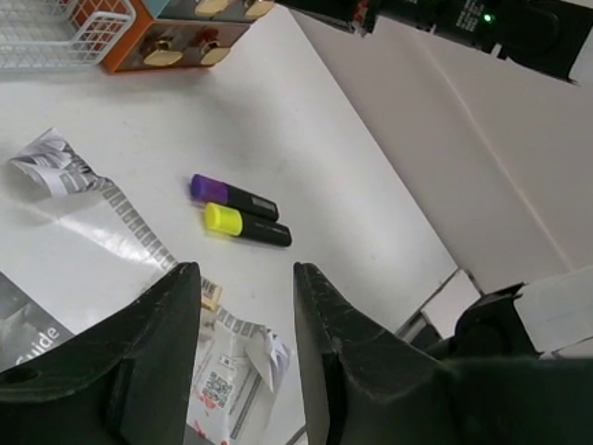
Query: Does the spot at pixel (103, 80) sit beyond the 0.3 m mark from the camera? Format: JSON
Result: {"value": true}
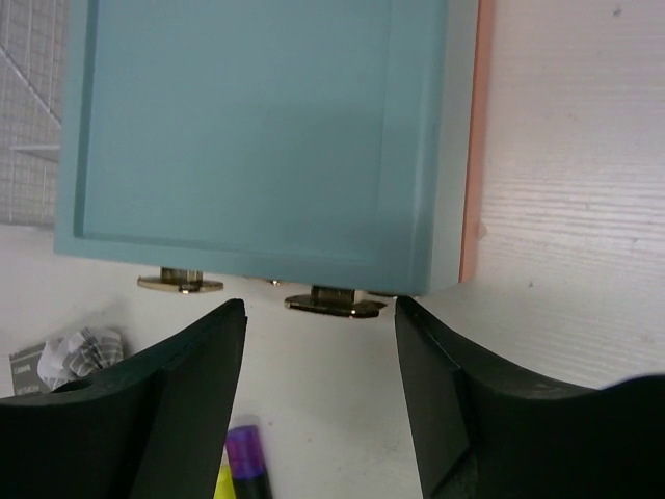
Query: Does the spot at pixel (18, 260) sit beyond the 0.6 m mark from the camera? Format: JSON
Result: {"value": false}
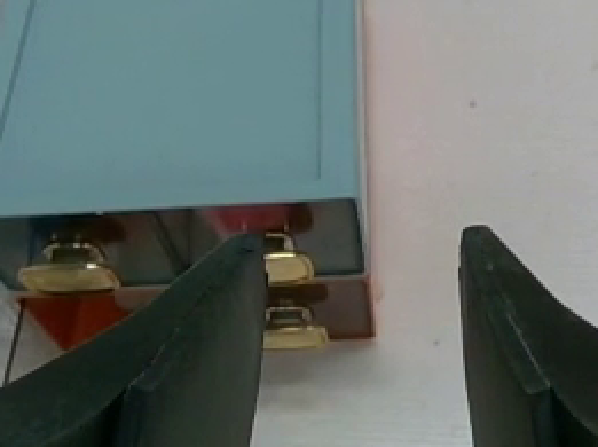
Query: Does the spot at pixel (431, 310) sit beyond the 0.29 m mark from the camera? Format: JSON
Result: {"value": true}
